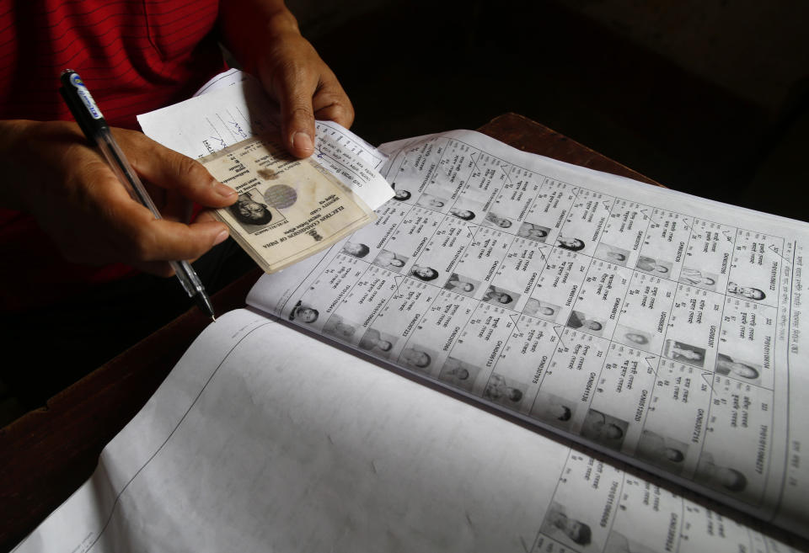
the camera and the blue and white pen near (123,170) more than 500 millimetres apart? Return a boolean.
false
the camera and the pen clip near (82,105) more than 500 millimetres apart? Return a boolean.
false
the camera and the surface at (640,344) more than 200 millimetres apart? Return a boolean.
true
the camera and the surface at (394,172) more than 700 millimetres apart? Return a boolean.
false
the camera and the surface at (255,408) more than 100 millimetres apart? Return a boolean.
true
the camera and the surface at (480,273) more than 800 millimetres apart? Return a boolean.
false
